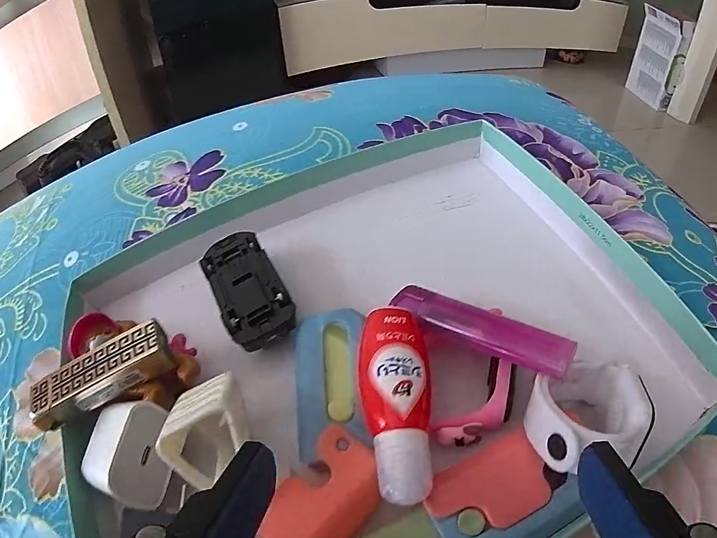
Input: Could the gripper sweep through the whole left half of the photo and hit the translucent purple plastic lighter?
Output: no
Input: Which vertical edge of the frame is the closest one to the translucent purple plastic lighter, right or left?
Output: right
